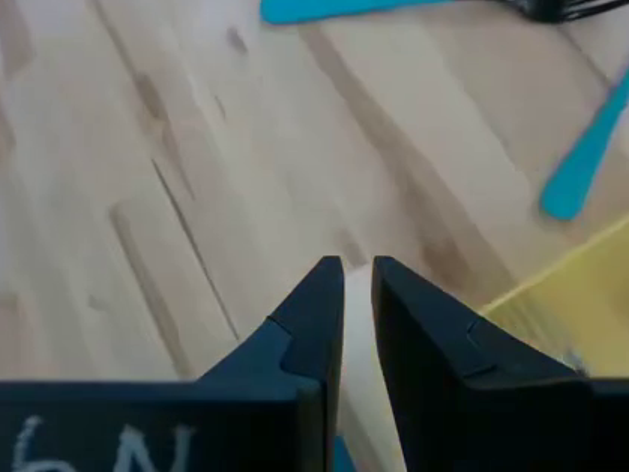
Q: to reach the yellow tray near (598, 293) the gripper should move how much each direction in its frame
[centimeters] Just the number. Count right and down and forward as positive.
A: (12, 6, 10)
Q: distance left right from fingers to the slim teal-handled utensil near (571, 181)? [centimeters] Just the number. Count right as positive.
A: 11
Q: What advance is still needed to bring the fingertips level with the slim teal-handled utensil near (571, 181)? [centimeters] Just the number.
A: 12
